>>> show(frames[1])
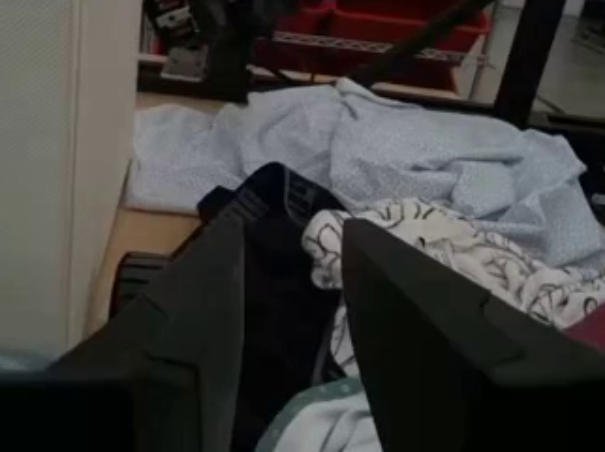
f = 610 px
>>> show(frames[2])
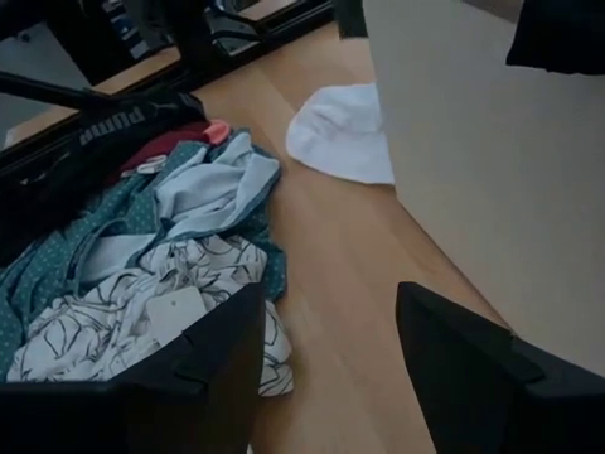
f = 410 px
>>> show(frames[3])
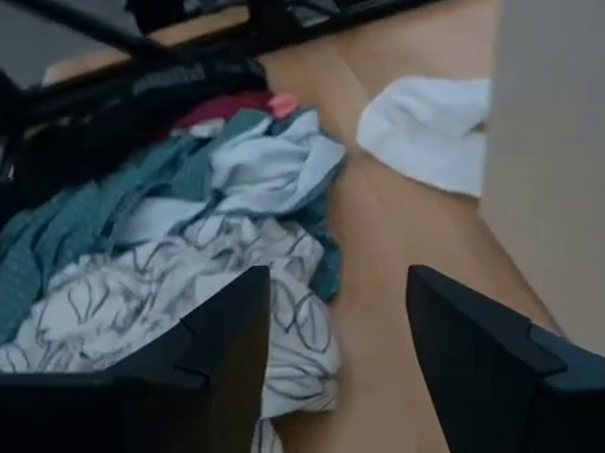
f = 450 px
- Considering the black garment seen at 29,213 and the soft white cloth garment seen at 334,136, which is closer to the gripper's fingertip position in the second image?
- the soft white cloth garment
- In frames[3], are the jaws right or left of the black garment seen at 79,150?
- right
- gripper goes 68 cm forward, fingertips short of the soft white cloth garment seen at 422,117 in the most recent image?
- nope
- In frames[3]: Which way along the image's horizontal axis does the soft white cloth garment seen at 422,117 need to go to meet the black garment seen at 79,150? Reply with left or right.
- left
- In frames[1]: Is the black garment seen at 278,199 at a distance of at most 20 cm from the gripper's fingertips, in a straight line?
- nope
